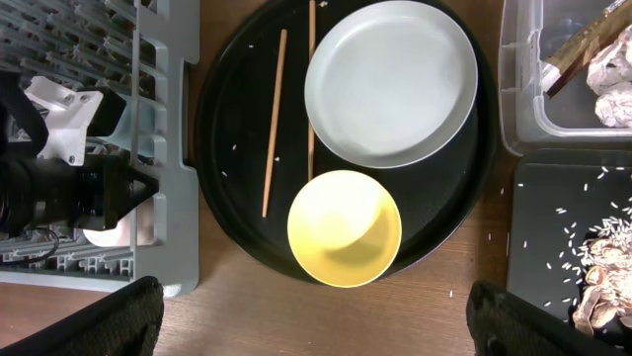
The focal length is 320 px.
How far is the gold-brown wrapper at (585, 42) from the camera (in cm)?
29.6
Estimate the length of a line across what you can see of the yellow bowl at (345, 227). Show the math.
True size ≈ 12.0 cm
Edge pixels: (344, 170), (344, 287)
Apparent size = 287 − 170 = 117 px
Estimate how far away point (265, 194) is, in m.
0.411
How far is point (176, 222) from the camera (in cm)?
41.7
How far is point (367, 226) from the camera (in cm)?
36.6
